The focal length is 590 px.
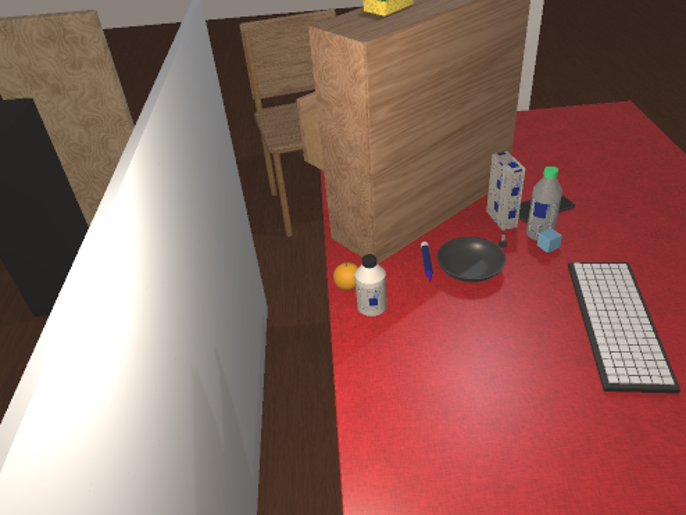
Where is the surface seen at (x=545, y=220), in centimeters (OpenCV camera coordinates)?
(46.9, -8.7, 137.2)

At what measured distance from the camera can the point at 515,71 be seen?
142.7cm

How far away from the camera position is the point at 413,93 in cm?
121.5

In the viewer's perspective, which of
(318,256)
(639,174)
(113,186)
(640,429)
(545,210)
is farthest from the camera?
(318,256)

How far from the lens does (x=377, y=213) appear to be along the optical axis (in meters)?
1.30

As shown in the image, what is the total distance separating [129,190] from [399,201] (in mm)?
605

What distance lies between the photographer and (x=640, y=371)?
106.2cm

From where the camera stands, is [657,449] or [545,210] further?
[545,210]

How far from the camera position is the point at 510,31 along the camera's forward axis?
1343mm

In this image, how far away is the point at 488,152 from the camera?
1499mm

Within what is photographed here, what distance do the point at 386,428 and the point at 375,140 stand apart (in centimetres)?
56.0

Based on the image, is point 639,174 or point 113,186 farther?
point 639,174

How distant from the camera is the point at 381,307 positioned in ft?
4.08

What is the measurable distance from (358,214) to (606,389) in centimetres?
62.1

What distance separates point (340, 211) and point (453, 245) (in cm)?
27.3

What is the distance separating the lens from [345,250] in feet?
4.71

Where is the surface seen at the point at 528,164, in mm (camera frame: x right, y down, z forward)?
(526, -263, 1688)
